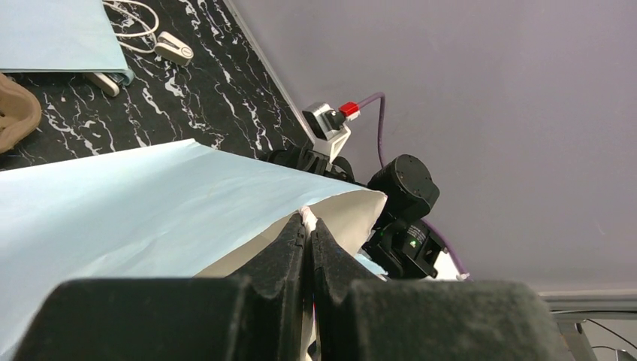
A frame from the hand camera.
Measured in 3D, the distance from point column 37, row 22 to point column 603, row 37 is 788 millimeters.
In this image, the depth of point column 520, row 171 is roughly 574 millimeters.
From the lens, point column 603, row 37 is about 431 millimeters away.
A straight line from point column 520, row 171 to point column 507, row 270 would be 239 millimeters long.
The picture puts point column 264, row 29 at a depth of 776 millimeters.
Looking through the camera, point column 232, row 112 is about 669 millimeters away.
